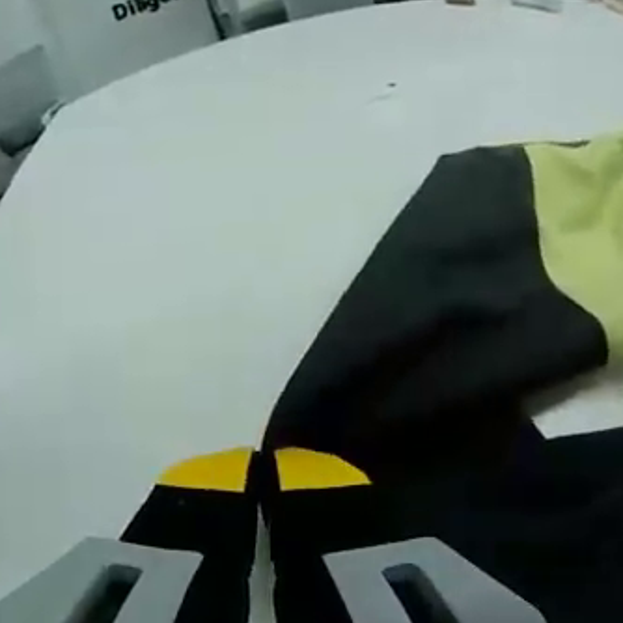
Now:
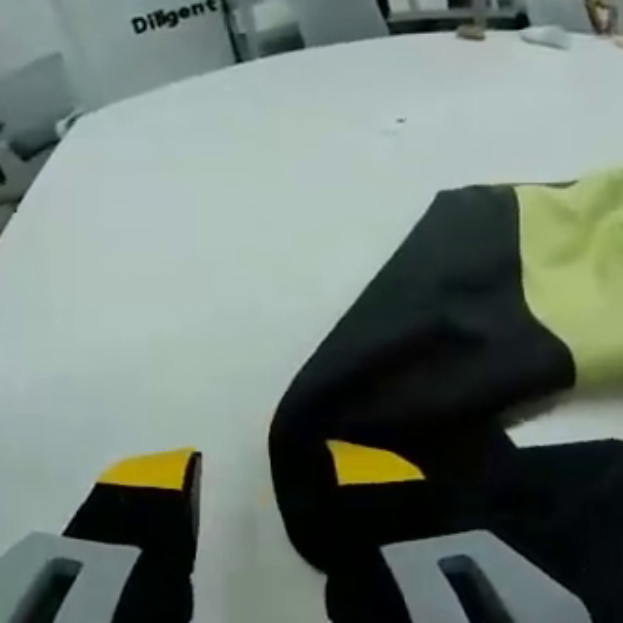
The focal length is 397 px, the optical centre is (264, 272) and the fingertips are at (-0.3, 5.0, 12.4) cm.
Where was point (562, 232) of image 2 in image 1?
[577, 193]
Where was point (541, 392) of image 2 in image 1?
[571, 373]
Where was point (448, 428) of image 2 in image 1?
[467, 417]
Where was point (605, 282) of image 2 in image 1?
out of view
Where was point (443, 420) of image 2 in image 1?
[461, 409]
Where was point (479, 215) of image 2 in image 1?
[487, 178]
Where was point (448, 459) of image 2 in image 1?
[467, 452]
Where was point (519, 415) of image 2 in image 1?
[547, 399]
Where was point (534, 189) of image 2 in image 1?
[545, 148]
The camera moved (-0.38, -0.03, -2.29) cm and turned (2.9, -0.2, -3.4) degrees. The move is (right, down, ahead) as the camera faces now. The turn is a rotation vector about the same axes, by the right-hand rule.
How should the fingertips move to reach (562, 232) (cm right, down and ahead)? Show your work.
Same point in image 1: (577, 193)
Lens distortion: too large to triangulate
Depth by eye ~ 20.5 cm
Right of the camera ~ 19.5 cm
Down from the camera ~ -2.7 cm
Offset = (right, down, depth) - fingertips = (19.5, -2.7, 20.5) - (-0.3, 5.0, 12.4) = (19.8, -7.7, 8.1) cm
Is that point where the fingertips would close? no
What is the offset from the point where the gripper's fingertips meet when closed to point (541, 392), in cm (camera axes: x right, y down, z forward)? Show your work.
Same point in image 1: (571, 373)
Lens distortion: too large to triangulate
Depth by eye ~ 13.9 cm
Right of the camera ~ 12.4 cm
Down from the camera ~ 5.3 cm
Offset = (right, down, depth) - fingertips = (12.4, 5.3, 13.9) - (-0.3, 5.0, 12.4) = (12.7, 0.3, 1.5) cm
Is that point where the fingertips would close? no
